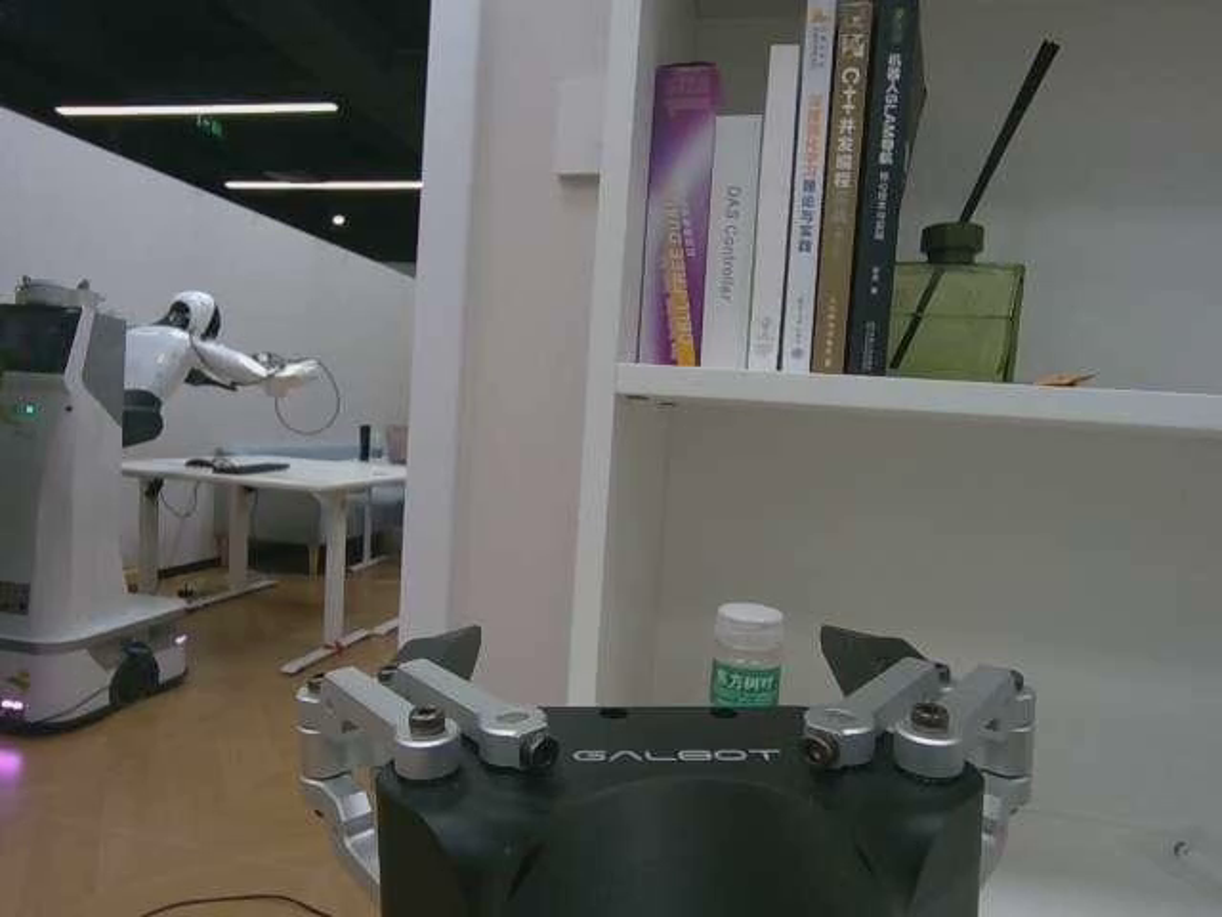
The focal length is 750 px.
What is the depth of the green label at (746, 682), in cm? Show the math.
True span: about 4.0 cm
Edges: (711, 682), (779, 682)
Span in pixels = 779 - 711 = 68 px
Depth = focal length * true span / span in pixels = 750 * 4.0 / 68 = 44.1 cm
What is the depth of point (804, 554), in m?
0.667
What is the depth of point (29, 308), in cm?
218.4
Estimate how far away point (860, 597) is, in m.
0.658
